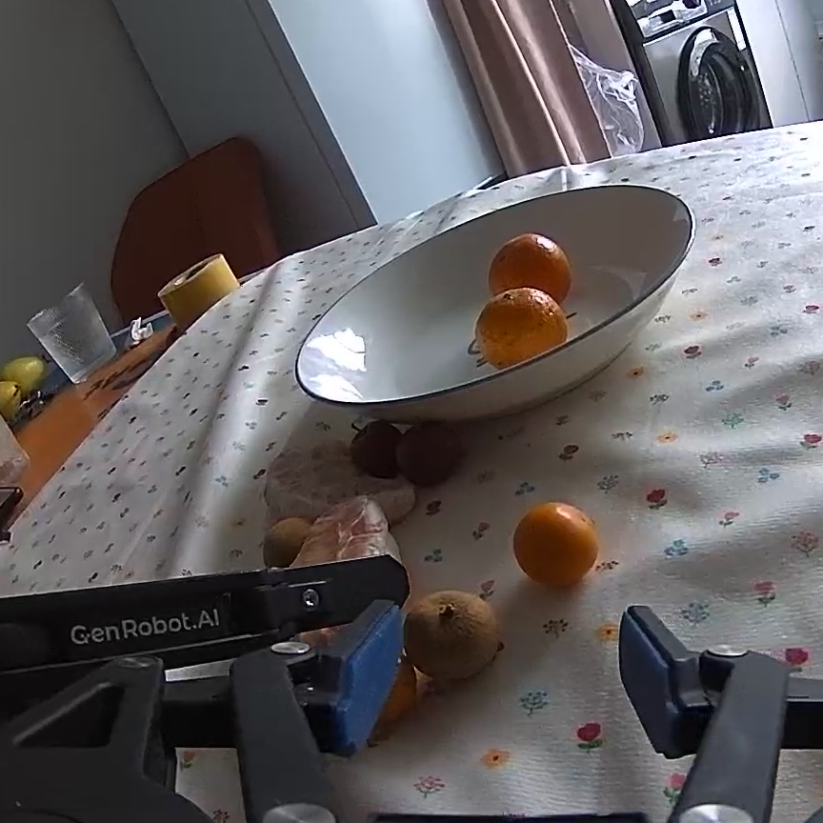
[request] Discarding the one that sits lower in the picture, which of the yellow tape roll or the small orange at [554, 534] is kept?
[reply] the yellow tape roll
[request] Would `dist(the yellow tape roll) > dist(the brown round fruit at [449, 629])` evaluate to true, with dist measured from the camera?
[reply] yes
[request] With focus locked on the brown round fruit at [449, 629], does the yellow tape roll sit in front of the focus or behind the focus?
[reply] behind the focus
[request] If a spotlight sweeping sideways lit the yellow tape roll first and then the brown round fruit at [449, 629], which way was it moving, right or left?
[reply] right
[request] If the brown round fruit at [449, 629] were pushed sideways until it fit snugly against the yellow tape roll, which way would it travel in the photo, left or right?
[reply] left
[request] Which half of the picture would contain the small orange at [554, 534], left or right, after a flip that keeps the top and bottom edges where they are?
[reply] left
